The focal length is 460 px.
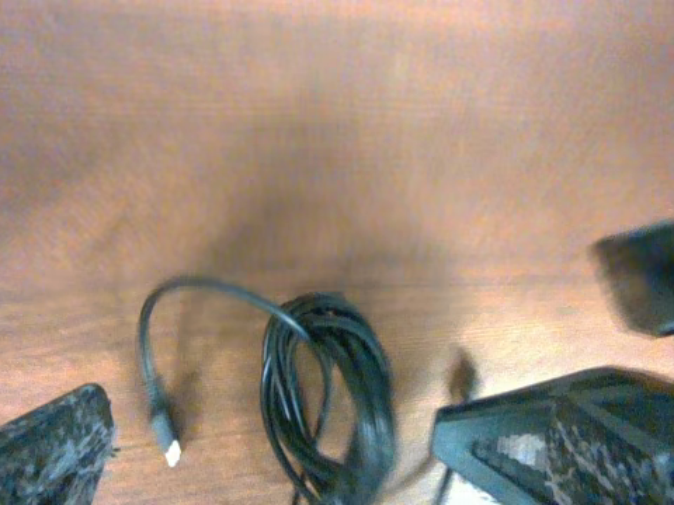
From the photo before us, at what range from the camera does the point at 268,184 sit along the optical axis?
352mm

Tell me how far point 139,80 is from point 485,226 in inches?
11.88

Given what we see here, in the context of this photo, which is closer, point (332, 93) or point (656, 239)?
point (656, 239)

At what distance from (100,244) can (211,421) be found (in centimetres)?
14.1

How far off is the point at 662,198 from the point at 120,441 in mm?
508

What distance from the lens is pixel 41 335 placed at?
0.29m

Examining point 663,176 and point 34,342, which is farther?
point 663,176

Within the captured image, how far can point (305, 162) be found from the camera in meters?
0.36

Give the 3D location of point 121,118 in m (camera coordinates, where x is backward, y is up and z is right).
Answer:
(-0.341, 0.101, -0.162)

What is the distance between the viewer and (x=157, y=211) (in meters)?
0.33

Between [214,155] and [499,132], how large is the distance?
25.5 centimetres

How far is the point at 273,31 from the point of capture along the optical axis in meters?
0.40

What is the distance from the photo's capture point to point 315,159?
36.7 centimetres

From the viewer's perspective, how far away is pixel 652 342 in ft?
1.27

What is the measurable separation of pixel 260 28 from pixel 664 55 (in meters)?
0.45

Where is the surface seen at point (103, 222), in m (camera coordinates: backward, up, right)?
(-0.316, 0.021, -0.162)

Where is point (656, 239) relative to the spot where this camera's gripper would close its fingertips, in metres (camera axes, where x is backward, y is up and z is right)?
(-0.073, 0.039, 0.120)

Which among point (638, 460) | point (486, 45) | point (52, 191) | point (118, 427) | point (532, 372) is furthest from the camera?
point (486, 45)

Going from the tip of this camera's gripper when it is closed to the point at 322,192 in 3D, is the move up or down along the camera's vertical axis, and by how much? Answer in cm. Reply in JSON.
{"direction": "up", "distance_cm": 8.1}

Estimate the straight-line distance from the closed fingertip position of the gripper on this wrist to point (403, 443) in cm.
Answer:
24.8

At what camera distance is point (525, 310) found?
1.212 feet

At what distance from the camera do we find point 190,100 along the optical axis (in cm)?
35.8

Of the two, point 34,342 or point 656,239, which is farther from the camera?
point 34,342

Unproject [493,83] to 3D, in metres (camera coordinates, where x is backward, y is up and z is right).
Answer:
(-0.435, 0.162, 0.150)

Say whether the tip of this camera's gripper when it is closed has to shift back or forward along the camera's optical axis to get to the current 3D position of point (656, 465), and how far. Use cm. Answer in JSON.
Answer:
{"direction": "back", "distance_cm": 2.9}

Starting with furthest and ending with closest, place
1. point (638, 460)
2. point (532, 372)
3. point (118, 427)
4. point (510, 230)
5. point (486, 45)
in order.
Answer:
1. point (486, 45)
2. point (510, 230)
3. point (532, 372)
4. point (118, 427)
5. point (638, 460)

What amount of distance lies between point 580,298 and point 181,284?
0.32 metres
